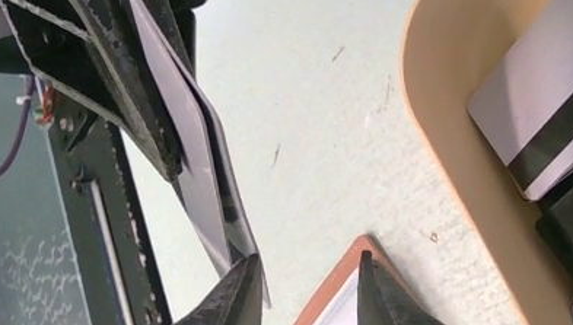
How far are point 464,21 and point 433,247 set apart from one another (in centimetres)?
9.7

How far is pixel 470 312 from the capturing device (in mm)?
257

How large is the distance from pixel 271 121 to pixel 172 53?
21.8 cm

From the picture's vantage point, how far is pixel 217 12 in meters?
0.399

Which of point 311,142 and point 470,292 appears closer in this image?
point 470,292

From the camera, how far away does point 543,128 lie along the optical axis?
21.0 cm

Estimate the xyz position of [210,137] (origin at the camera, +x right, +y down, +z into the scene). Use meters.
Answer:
(-0.016, -0.005, 0.139)

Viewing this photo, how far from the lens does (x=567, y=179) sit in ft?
0.669

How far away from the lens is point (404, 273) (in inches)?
11.21

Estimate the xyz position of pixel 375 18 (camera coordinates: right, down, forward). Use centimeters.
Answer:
(4.2, -6.7, 29.7)

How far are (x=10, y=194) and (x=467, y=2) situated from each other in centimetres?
64.0

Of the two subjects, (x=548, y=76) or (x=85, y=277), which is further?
(x=85, y=277)

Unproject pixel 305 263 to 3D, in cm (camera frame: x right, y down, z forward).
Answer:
(1.0, 5.5, 33.9)

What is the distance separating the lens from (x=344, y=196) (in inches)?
12.40

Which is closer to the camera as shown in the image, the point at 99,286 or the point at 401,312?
the point at 401,312

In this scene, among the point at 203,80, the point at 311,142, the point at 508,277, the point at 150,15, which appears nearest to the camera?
the point at 150,15

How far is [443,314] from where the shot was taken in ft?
0.880

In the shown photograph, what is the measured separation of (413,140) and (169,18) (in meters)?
0.160

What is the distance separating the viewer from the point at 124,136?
509 mm

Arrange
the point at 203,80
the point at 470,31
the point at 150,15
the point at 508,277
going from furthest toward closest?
1. the point at 203,80
2. the point at 470,31
3. the point at 508,277
4. the point at 150,15

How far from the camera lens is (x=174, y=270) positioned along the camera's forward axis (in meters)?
0.452

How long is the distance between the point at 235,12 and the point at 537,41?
20.8 centimetres

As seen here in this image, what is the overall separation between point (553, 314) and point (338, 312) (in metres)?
0.120
